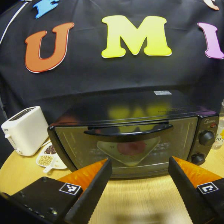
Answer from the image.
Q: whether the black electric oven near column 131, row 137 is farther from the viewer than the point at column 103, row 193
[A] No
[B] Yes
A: A
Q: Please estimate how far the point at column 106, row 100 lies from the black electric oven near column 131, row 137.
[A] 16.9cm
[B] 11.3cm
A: A
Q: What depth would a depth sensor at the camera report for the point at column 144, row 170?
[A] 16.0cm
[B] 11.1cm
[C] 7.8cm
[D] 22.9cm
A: D
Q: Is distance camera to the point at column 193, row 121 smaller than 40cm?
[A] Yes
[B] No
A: A
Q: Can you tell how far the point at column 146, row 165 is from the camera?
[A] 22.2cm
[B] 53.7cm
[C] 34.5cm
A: A
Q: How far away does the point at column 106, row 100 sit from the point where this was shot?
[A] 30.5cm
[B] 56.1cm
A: A
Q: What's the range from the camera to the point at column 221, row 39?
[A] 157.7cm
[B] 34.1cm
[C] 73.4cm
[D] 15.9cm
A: B
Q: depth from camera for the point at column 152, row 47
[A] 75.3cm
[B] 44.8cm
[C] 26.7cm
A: B
